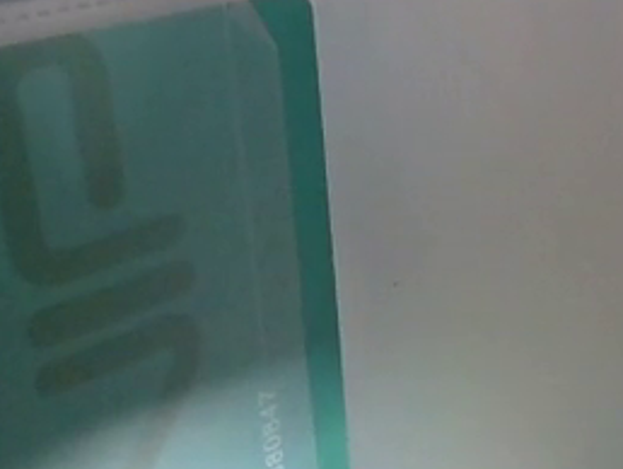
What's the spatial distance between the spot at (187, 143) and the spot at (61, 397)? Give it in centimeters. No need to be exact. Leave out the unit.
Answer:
3
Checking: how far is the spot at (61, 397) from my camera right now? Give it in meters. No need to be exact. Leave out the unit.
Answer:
0.10
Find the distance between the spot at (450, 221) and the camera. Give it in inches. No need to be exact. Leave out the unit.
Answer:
4
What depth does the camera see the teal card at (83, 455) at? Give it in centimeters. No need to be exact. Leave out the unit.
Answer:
10
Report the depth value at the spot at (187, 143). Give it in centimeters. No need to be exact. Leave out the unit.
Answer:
10
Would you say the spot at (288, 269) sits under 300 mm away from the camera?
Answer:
yes
